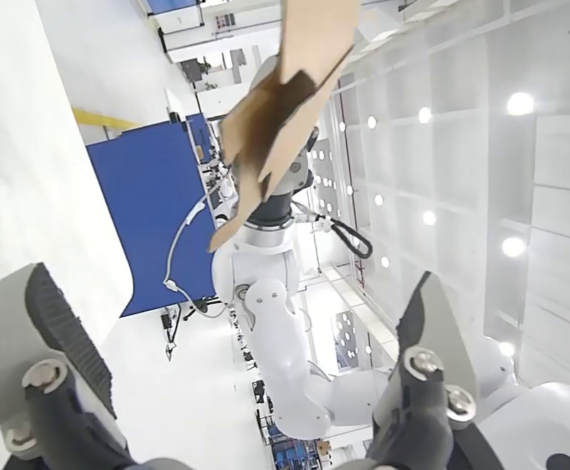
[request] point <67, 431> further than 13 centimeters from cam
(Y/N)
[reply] N
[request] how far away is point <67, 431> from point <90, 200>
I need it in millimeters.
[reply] ~534 millimeters
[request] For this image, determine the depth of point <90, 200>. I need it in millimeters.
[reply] ~515 millimeters
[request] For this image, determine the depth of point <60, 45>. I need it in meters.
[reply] ~2.204 meters
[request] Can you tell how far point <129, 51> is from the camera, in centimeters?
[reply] ~402.8 centimeters
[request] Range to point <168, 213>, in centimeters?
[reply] ~112.7 centimeters
